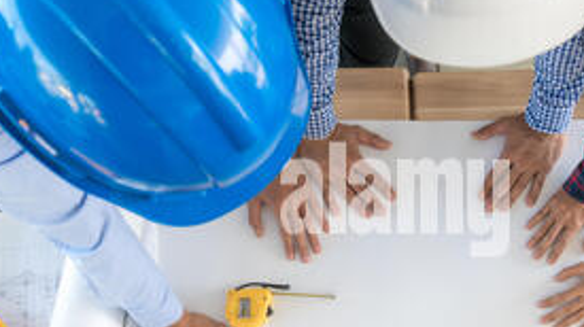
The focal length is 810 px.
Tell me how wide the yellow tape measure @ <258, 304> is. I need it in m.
~0.07 m
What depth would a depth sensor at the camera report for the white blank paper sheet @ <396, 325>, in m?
~1.29 m
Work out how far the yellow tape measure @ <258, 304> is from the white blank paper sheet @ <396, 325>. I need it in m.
~0.22 m
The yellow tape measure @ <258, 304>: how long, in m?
~0.17 m
